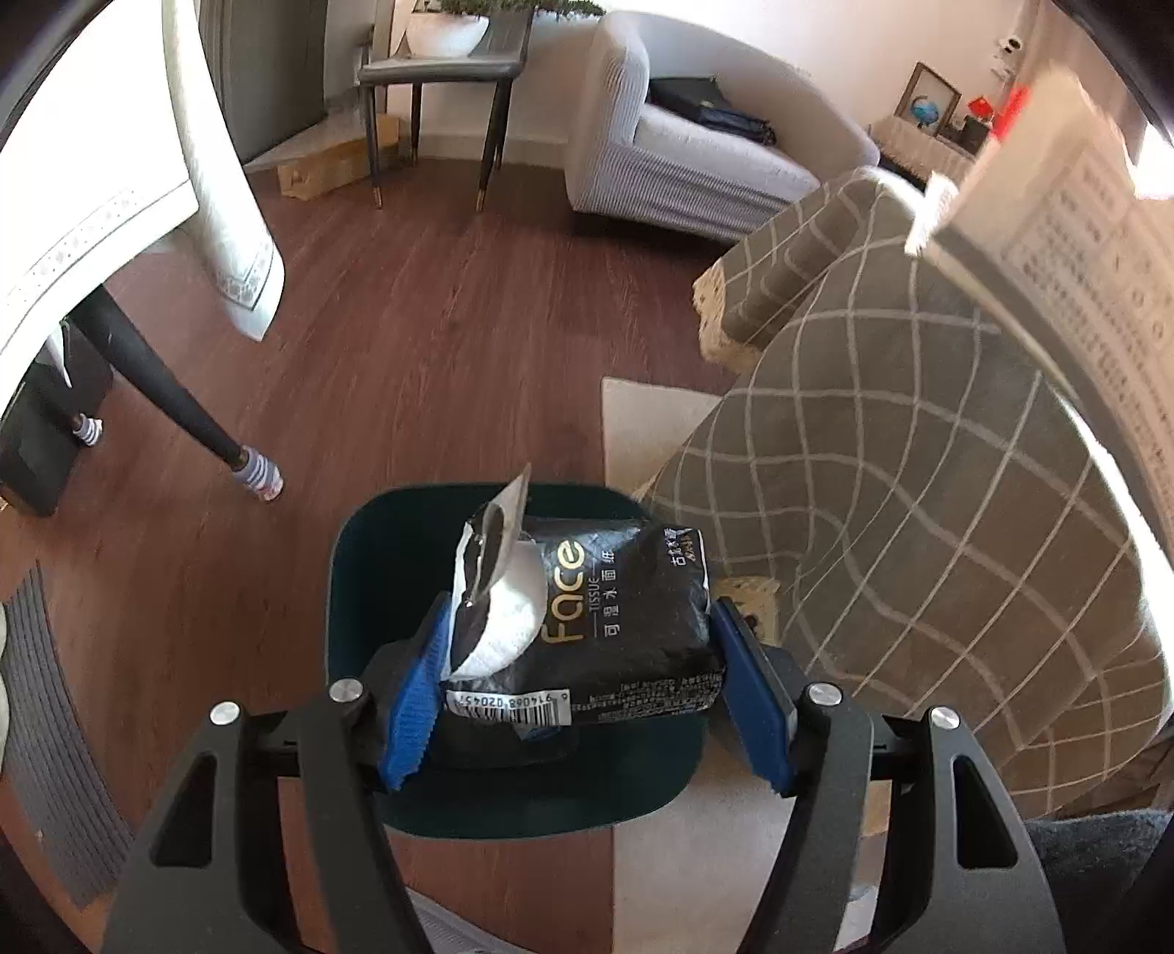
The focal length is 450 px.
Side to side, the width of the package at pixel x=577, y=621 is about 6.4 cm.
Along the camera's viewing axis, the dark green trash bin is 32.1 cm out.
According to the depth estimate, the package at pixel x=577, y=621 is 10.4 cm from the camera.
